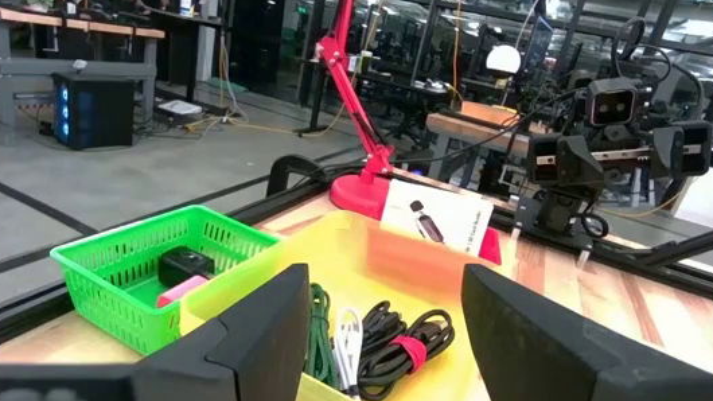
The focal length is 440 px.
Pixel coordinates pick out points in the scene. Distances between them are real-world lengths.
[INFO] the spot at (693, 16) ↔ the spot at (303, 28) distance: 3.73 m
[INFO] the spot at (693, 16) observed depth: 3.72 m
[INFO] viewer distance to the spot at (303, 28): 5.05 m
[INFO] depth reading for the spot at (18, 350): 0.29 m
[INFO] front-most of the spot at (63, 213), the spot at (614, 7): the spot at (63, 213)
